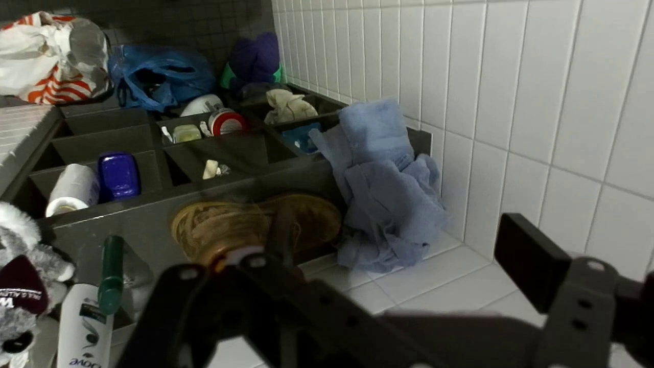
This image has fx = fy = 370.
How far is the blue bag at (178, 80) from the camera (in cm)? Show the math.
True size ≈ 34.5 cm
Opposite edges: (111, 75), (215, 83)
Size in the image = √((215 - 111)² + (83 - 75)²) = 104 px
Depth = focal length · true size / size in the image = 370 · 34.5 / 104 = 122.7 cm
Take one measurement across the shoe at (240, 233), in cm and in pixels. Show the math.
True size ≈ 27.7 cm
Opposite edges: (175, 239), (341, 224)
Size in the image = √((341 - 175)² + (239 - 224)²) = 167 px
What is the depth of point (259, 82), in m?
1.317
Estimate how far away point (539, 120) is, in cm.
54.3
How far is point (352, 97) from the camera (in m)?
1.024
